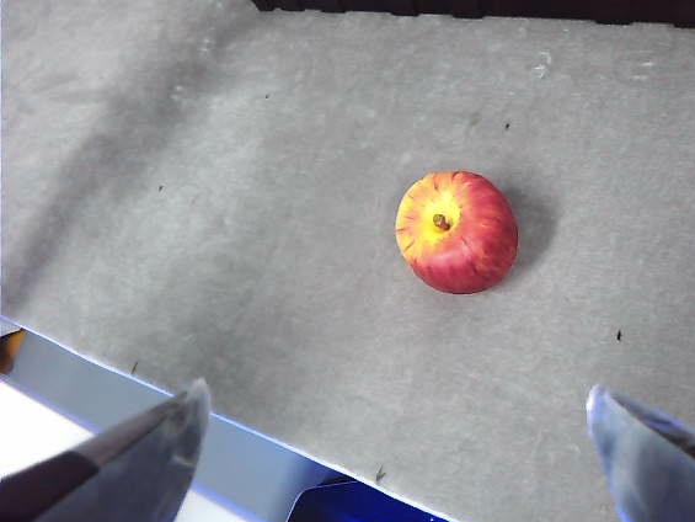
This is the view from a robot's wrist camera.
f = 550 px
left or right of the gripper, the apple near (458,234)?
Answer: right
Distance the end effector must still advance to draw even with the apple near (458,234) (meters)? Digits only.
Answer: 0.179
